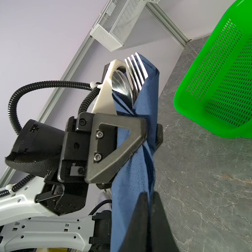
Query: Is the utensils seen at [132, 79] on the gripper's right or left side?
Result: Left.
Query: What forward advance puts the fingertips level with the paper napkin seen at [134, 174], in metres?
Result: 0.030 metres.
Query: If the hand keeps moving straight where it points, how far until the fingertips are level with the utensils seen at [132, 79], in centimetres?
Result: 10.1 centimetres.
